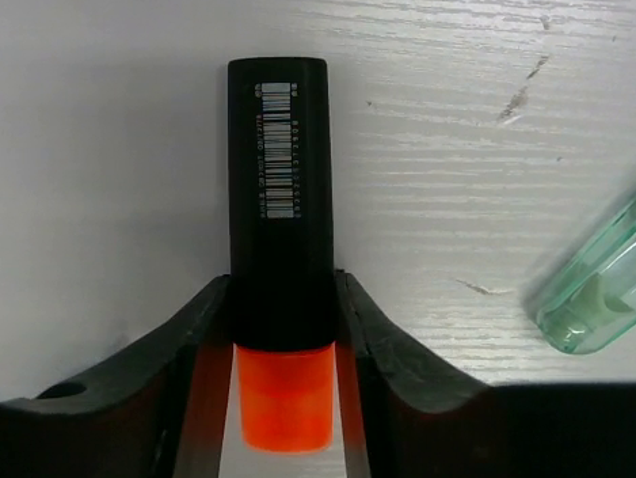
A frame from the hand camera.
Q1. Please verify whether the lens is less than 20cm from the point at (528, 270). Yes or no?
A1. yes

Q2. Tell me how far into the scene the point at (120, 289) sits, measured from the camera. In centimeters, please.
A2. Its depth is about 15.0cm.

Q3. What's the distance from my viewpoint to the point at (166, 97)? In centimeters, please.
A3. I'd say 13.5cm.

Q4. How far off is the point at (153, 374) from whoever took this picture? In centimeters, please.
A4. The depth is 8.1cm.

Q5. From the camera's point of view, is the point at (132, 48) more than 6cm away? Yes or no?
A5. yes

